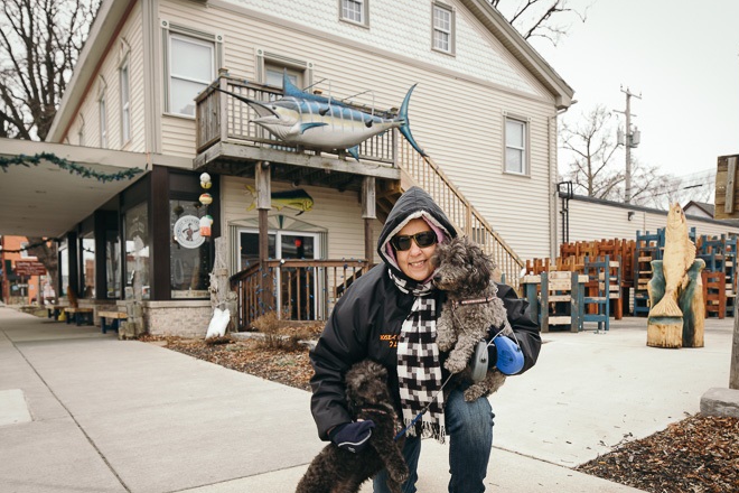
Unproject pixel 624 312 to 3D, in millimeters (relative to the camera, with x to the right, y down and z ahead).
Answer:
(6376, 1639, 12973)

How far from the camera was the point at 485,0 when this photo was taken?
48.6ft

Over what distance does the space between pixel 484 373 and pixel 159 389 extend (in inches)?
163

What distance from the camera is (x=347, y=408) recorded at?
1990 mm

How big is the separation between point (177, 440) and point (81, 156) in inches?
288

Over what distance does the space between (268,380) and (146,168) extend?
19.4ft

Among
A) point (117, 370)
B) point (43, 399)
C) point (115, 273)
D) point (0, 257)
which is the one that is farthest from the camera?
point (0, 257)

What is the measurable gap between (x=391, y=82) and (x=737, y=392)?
35.9 ft

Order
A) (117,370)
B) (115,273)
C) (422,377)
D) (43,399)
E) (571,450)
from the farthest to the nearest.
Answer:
1. (115,273)
2. (117,370)
3. (43,399)
4. (571,450)
5. (422,377)

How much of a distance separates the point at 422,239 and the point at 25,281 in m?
57.8

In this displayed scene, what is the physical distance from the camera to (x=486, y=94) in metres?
14.9

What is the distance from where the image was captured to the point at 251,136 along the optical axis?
10.2m

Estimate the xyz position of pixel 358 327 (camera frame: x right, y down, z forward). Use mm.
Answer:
(-41, 325, 2101)

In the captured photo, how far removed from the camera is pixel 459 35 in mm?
14618

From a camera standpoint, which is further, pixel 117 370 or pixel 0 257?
pixel 0 257

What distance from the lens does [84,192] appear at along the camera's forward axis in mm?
11620

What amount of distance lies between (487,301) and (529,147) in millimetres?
14667

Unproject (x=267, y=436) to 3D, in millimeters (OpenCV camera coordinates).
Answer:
(-683, 1270, 3518)

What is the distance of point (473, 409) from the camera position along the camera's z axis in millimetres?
2023

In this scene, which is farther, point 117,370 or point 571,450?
point 117,370

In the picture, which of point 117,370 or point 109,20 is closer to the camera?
point 117,370

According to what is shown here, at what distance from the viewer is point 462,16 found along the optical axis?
1475 cm

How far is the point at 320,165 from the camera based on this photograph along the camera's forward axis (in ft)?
32.8
